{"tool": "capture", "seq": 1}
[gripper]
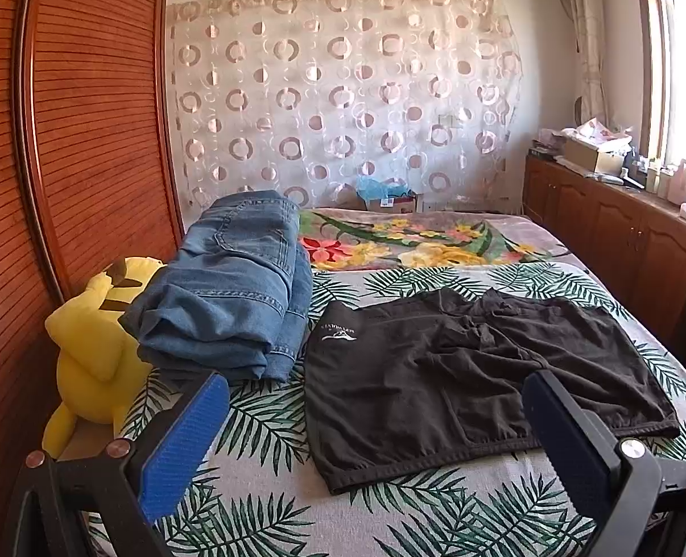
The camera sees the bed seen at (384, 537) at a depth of 0.20 m.
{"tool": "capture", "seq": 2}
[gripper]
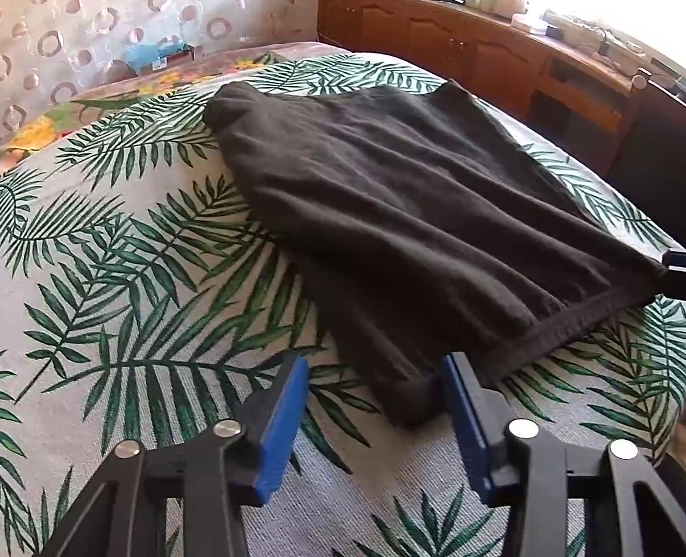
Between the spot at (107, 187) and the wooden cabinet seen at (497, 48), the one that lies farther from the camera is the wooden cabinet seen at (497, 48).
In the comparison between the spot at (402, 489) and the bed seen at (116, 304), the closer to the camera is the spot at (402, 489).
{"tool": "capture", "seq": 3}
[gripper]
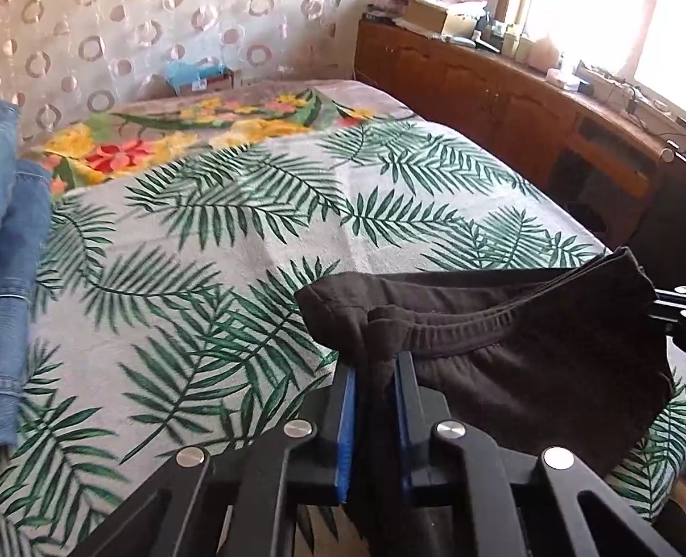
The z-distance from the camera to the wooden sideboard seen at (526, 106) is 1.14 m.
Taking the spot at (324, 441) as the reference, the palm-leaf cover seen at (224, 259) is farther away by 0.16 m.
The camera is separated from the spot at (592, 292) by 0.15 m.
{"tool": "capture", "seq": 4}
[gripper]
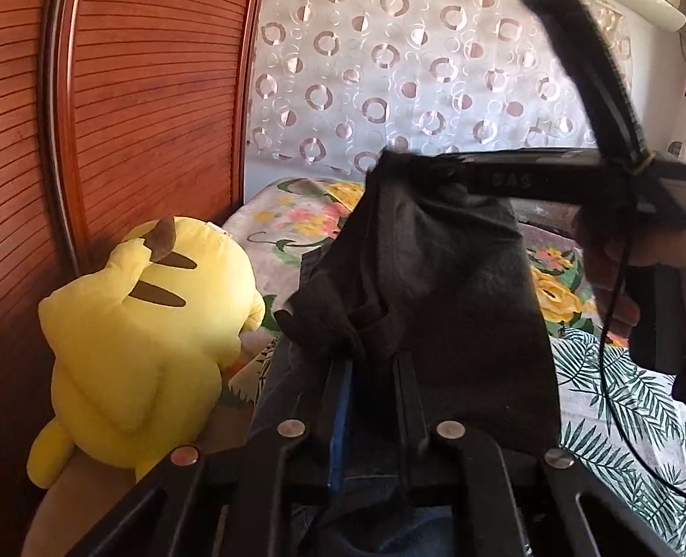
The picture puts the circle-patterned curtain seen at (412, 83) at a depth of 1.65 m.
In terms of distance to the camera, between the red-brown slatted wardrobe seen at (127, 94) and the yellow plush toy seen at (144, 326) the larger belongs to the red-brown slatted wardrobe.
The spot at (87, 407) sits 0.29 m from the camera.
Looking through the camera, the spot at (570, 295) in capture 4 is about 0.95 m away.
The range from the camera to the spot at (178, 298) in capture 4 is 0.42 m.
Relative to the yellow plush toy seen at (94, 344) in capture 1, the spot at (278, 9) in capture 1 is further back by 1.17 m.
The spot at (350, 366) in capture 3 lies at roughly 0.11 m from the camera.
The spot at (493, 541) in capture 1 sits 0.18 m from the camera.
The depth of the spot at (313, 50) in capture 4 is 1.62 m.
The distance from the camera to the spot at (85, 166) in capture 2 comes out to 0.21 m.
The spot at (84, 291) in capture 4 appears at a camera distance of 0.32 m.
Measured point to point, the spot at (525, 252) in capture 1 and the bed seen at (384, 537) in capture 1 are 1.25 m apart.
